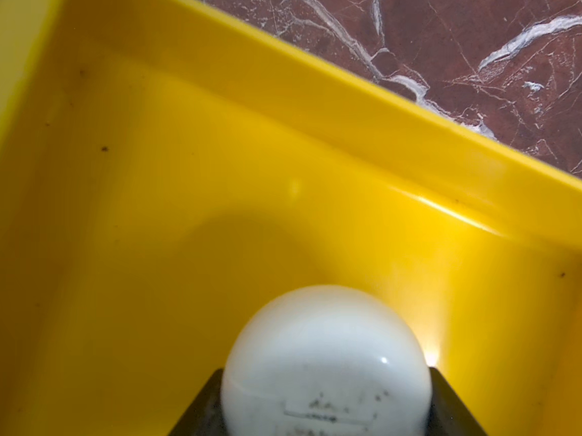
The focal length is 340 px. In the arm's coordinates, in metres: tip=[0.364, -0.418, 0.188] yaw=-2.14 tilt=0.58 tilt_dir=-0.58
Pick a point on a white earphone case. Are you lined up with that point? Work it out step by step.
White earphone case: at (325, 391)
Where the gripper would land: (324, 380)
Offset right in the image ≈ 0.000 m
Offset up in the image ≈ 0.007 m (as if seen from straight overhead; perspective puts the point's pixel below the landing spot)
Image right, in the arm's axes = (cos(yaw), sin(yaw)) = (cos(-2.14), sin(-2.14)) = (-0.539, -0.842)
Image up, in the arm's axes = (-sin(yaw), cos(yaw)) = (0.842, -0.539)
Move = offset right * image right + offset up * image up = 0.000 * (-0.539, -0.842) + 0.007 * (0.842, -0.539) = (0.006, -0.004) m
New position = tip + move = (0.364, -0.418) + (0.006, -0.004) = (0.370, -0.422) m
Distance to move = sqrt(0.006^2 + (-0.004)^2) = 0.007 m
Lined up (within 0.02 m)? 0.007 < 0.02, so yes
